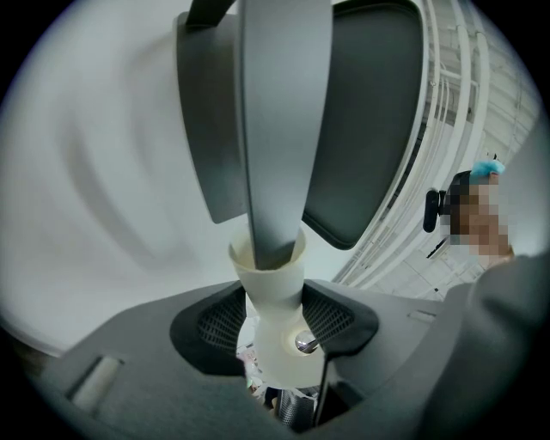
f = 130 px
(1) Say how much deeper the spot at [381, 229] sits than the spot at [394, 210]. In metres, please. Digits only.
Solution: 0.22
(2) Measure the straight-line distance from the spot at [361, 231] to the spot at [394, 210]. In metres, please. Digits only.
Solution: 1.63
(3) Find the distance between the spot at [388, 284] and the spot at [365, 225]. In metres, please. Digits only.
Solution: 2.94
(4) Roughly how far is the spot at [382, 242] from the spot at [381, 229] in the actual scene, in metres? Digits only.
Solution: 0.31
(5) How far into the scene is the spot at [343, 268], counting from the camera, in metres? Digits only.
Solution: 2.24
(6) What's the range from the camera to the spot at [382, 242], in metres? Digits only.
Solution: 1.49
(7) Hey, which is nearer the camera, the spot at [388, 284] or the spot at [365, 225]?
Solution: spot at [365, 225]
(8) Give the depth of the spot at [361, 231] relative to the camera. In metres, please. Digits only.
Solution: 0.09
